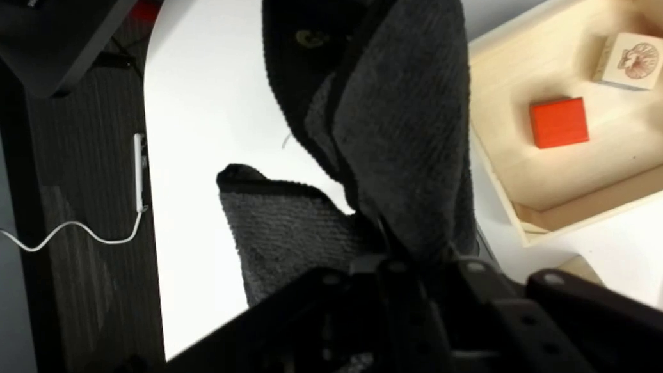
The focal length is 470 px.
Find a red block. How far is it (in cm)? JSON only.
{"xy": [560, 122], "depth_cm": 30.5}
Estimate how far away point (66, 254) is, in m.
1.552
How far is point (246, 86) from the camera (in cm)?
40.3
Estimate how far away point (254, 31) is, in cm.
39.2
